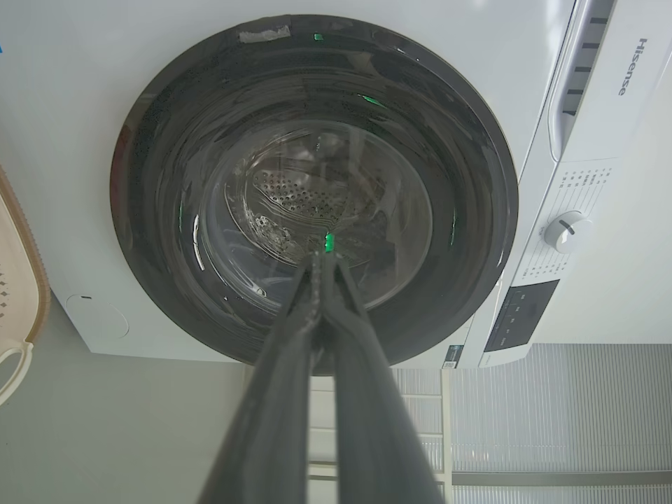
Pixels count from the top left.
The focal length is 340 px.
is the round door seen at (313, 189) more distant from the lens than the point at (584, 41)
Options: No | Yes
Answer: Yes
